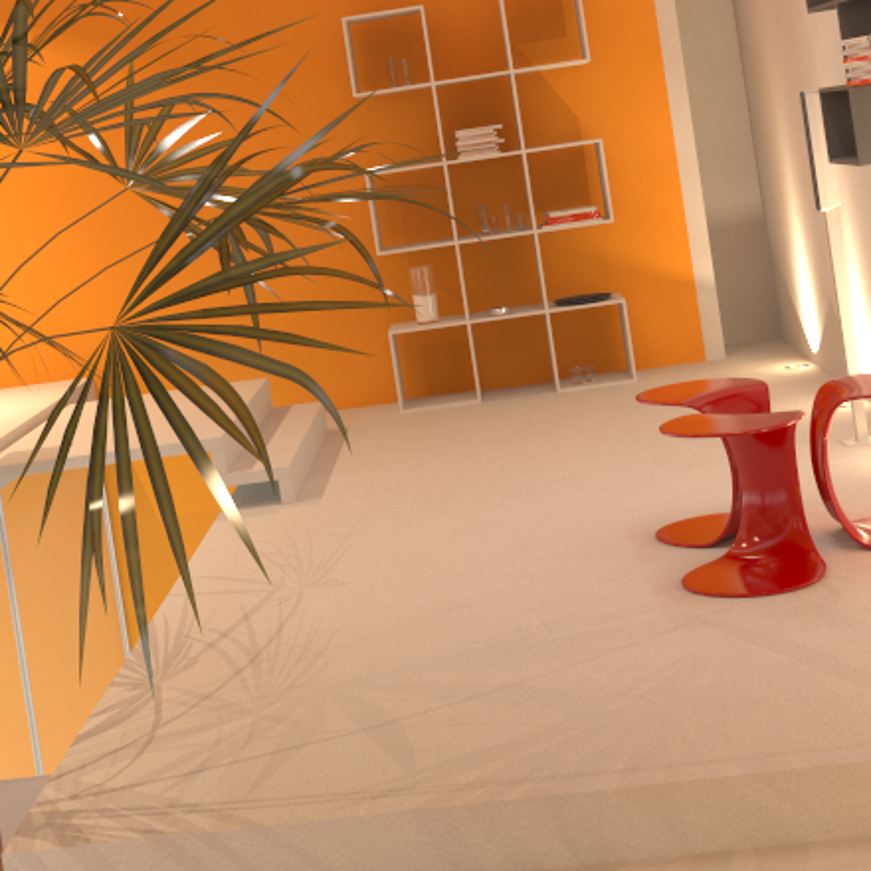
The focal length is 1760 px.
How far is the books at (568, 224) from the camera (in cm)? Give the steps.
Edges: (540, 226), (602, 220)
Actual size ≈ 31.3 cm
Apparent size = sqrt((602 - 540)^2 + (226 - 220)^2) = 62 px
Depth = focal length * actual size / apparent size = 1760 * 31.3 / 62 = 888.5 cm
